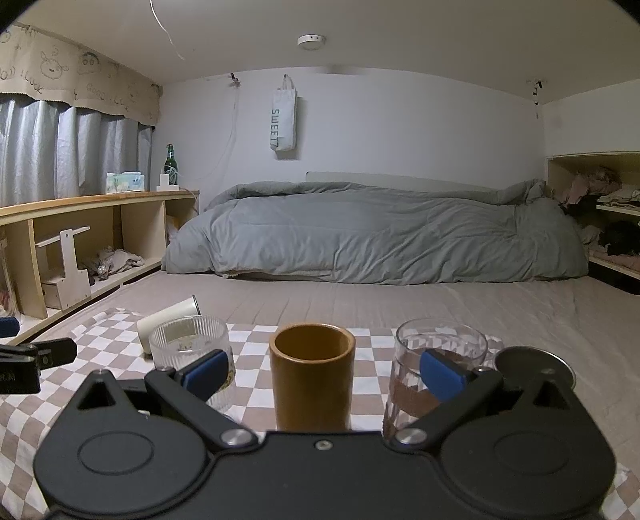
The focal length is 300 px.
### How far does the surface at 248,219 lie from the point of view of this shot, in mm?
That's 1099 mm.

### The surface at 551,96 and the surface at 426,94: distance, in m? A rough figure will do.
roughly 0.73 m

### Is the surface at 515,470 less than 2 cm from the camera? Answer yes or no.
No

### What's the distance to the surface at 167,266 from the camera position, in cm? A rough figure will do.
It's 102 cm away.

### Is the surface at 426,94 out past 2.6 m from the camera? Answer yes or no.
No

